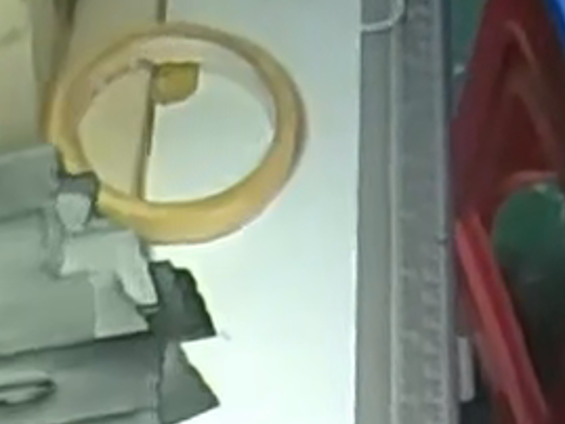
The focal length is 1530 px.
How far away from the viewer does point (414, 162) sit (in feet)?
1.89

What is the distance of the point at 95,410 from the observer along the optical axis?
19.82 inches

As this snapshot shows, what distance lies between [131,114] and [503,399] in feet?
2.10

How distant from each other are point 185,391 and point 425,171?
0.427 feet

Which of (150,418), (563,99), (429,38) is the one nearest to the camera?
(150,418)

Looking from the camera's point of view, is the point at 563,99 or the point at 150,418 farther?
the point at 563,99

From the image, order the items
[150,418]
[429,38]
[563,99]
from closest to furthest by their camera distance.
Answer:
1. [150,418]
2. [429,38]
3. [563,99]

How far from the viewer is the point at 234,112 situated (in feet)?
1.89

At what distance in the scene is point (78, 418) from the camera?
1.645ft

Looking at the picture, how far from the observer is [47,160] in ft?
1.72

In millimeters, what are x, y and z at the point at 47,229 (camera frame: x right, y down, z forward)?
(-79, 6, 514)

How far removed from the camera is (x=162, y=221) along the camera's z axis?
537mm

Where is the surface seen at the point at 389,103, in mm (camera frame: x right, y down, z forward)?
(41, -42, 588)

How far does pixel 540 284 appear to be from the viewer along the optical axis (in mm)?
1438

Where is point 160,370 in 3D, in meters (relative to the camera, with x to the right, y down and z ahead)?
(-0.041, 0.053, 0.512)

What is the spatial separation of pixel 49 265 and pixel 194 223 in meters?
0.06

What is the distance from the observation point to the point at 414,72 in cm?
60.1

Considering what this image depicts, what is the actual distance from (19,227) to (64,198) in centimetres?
2.0

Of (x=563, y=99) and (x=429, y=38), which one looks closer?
(x=429, y=38)

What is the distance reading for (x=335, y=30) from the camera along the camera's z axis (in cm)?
60.7

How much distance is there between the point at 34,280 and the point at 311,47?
161 millimetres

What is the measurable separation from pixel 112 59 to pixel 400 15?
12.0cm
